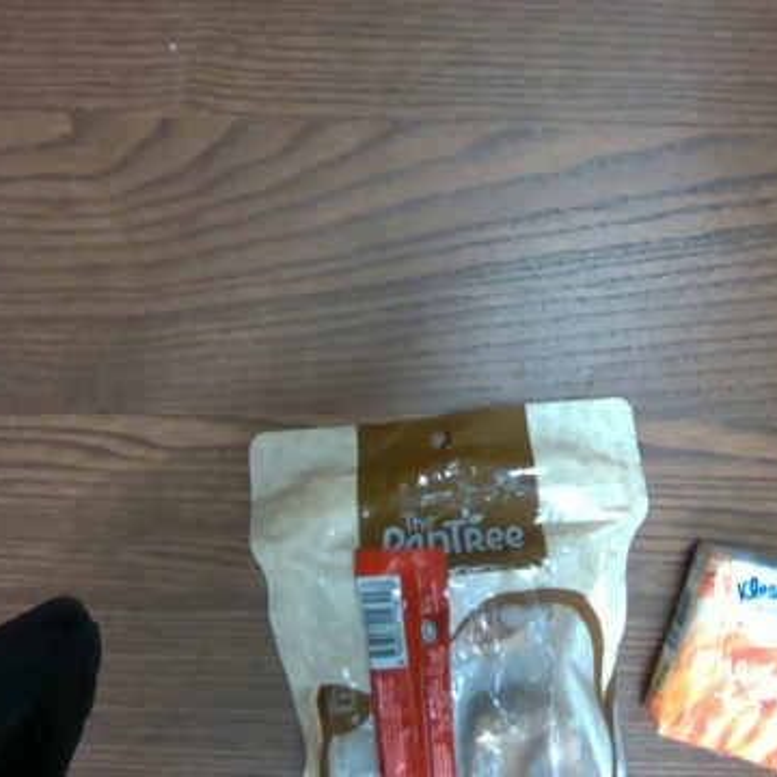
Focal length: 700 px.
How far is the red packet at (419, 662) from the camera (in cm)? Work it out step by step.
Physical size ≈ 2.8 cm
Edge pixels: (370, 665), (448, 661)
Size in the image = √((448 − 370)² + (665 − 661)²) = 78 px
Distance = focal length × physical size ÷ size in the image = 700 × 2.8 ÷ 78 = 25.1 cm
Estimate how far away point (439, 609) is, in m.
0.255
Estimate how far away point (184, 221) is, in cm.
28.4
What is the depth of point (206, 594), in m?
0.286
